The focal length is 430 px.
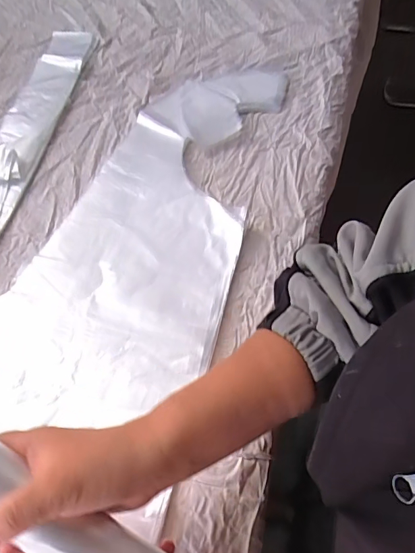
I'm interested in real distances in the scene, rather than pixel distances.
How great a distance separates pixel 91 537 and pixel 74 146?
452mm

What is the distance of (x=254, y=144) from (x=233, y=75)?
12.1 centimetres

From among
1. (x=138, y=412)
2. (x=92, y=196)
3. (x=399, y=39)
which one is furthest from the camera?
(x=399, y=39)

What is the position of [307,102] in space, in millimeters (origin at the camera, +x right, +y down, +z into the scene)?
(128, -212, 584)

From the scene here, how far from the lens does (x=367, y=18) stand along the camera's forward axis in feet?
2.825

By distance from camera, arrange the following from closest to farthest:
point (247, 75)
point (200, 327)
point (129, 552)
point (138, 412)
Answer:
point (129, 552), point (138, 412), point (200, 327), point (247, 75)

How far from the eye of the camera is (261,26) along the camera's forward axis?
67.0 centimetres

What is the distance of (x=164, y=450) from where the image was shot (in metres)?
0.243

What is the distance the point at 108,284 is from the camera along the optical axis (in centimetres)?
43.2

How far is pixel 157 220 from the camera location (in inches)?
18.41

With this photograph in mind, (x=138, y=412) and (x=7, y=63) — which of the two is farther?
(x=7, y=63)

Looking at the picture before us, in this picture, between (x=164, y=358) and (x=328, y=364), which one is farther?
(x=164, y=358)

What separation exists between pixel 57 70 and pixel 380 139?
4.089 feet

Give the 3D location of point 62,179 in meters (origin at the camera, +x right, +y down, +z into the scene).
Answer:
(-0.168, -0.104, 0.520)

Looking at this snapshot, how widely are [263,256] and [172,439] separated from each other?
252mm

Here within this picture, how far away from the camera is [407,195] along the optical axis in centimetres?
29.3

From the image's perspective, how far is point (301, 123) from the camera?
1.842ft

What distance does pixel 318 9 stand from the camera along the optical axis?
69.2 cm

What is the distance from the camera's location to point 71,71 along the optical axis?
1.985ft

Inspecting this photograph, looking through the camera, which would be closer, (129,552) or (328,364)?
(129,552)

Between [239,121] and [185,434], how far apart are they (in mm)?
414

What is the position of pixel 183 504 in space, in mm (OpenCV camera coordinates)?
(-19, 185, 320)

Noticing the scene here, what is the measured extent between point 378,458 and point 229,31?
0.658m
